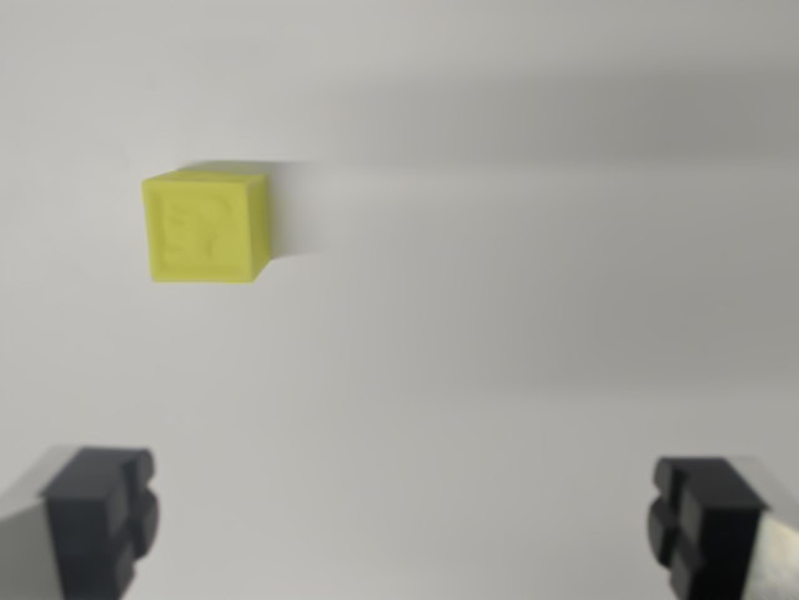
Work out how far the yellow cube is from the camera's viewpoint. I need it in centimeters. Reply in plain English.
The camera sees the yellow cube at a depth of 33.9 cm.

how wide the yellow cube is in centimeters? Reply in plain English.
The breadth of the yellow cube is about 7.8 cm.

